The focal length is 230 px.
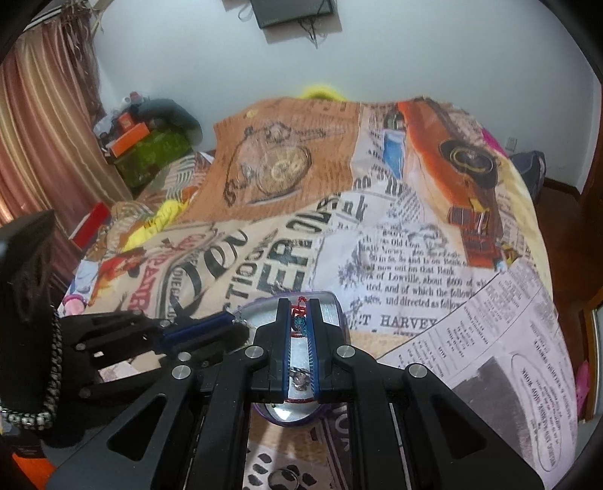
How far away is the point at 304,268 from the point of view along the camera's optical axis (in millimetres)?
219

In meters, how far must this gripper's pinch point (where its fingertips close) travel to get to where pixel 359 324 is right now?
0.074

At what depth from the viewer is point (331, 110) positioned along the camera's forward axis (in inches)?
22.61

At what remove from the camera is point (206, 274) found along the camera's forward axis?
276 mm

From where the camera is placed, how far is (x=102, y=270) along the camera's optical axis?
319 millimetres

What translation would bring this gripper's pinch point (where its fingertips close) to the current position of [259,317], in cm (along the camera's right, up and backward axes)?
(-2.8, -1.7, -4.9)

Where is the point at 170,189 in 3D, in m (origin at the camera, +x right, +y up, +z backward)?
(-0.527, 0.257, -0.884)

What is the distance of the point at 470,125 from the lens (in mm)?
397

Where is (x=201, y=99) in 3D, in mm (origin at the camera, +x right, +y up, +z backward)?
(-625, 1015, -1251)

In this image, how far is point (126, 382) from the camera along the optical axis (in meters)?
0.077

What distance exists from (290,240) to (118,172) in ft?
6.003

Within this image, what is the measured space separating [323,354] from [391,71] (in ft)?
4.392

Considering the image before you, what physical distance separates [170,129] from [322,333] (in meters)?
1.726

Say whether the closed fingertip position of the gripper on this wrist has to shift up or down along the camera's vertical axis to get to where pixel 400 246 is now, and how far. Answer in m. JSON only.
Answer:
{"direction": "up", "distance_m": 0.039}

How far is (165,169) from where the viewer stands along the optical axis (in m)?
1.003

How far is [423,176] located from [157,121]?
5.145 ft

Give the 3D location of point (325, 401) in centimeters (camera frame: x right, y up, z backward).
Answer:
(1.1, -5.3, -6.9)

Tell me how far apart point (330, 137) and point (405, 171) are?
6.95 inches

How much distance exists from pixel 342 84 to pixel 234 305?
128.2 centimetres

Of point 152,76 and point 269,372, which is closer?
point 269,372

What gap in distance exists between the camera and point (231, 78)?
43.61 inches

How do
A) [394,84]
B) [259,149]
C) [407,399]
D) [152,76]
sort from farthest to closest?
[152,76], [394,84], [259,149], [407,399]

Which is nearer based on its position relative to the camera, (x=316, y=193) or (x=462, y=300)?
(x=462, y=300)

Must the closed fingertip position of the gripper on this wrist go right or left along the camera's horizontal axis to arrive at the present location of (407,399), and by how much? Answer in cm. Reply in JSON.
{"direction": "right", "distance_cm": 3.7}

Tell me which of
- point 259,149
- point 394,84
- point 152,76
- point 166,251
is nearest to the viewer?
point 166,251

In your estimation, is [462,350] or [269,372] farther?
[462,350]

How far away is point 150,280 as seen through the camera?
265mm
